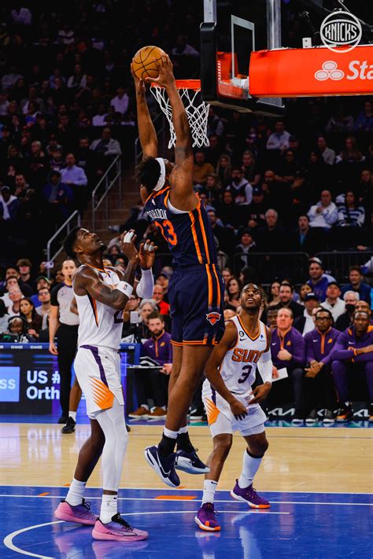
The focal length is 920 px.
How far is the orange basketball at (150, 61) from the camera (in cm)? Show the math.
Endpoints: (148, 45), (148, 79)
True span ≈ 24.0 cm
Span in the image = 79 - 45 = 34 px
Distance = focal length * true span / span in the image = 920 * 24.0 / 34 = 649.4 cm
